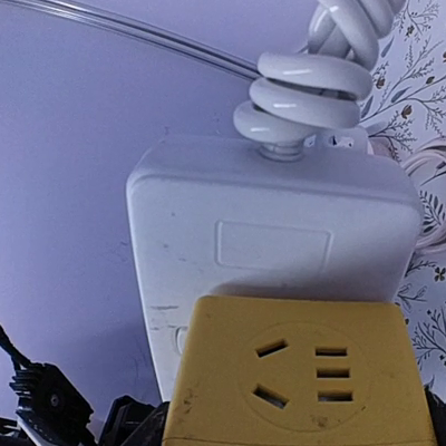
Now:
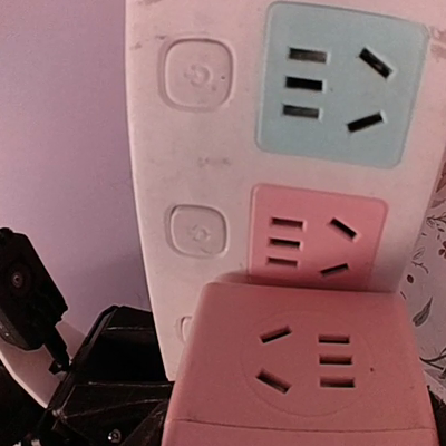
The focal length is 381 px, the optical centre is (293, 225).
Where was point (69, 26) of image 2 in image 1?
[55, 102]
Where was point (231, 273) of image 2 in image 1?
moved
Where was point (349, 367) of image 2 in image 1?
moved
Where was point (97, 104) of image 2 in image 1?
[85, 178]
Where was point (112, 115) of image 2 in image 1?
[100, 188]
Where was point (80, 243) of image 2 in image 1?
[76, 311]
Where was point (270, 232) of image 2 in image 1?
moved
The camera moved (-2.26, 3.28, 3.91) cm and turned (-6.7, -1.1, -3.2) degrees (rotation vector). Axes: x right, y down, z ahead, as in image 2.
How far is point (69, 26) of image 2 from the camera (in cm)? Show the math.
Match in image 1: (55, 102)
Lens distortion: too large to triangulate
Depth by eye ≈ 55.9 cm
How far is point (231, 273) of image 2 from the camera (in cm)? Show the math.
Match in image 1: it moved, so can't triangulate
Depth by eye ≈ 10.5 cm
